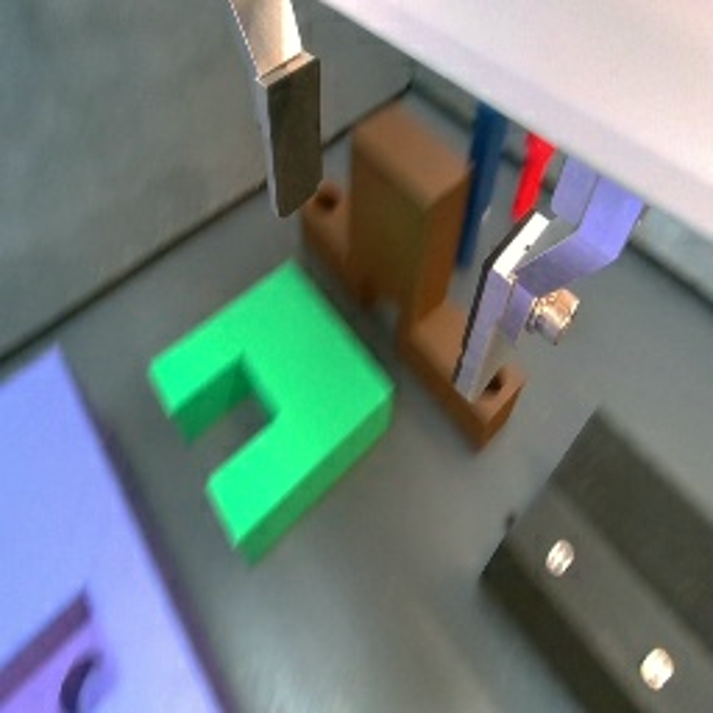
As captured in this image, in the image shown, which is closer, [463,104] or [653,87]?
[653,87]

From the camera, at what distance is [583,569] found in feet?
0.72

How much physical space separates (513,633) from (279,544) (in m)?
0.12

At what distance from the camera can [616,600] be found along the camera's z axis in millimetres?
213

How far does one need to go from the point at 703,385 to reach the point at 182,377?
323 mm

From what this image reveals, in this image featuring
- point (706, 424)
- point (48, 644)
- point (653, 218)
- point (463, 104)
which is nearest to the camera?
point (48, 644)

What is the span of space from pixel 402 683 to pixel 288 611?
6.1 centimetres

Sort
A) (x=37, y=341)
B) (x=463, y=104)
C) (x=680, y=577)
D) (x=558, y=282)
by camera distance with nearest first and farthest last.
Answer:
(x=558, y=282), (x=680, y=577), (x=37, y=341), (x=463, y=104)

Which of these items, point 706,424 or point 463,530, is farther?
point 706,424

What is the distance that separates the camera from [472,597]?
221mm

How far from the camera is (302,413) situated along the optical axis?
0.775 feet

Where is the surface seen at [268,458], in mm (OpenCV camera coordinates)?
(-41, 38, 224)

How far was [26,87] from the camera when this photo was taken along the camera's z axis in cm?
28.0

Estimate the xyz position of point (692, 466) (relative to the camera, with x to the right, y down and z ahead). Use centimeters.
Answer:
(20.1, 4.7, 25.3)

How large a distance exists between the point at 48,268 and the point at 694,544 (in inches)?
15.47

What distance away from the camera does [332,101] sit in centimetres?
38.7

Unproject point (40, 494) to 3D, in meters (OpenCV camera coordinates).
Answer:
(-0.135, 0.044, 0.190)

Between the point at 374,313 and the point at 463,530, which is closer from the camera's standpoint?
the point at 463,530

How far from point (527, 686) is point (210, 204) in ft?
1.03

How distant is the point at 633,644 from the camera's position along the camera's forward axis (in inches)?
8.06

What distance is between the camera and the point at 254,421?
0.879 ft

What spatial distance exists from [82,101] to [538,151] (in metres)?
0.32

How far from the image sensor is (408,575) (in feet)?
0.74
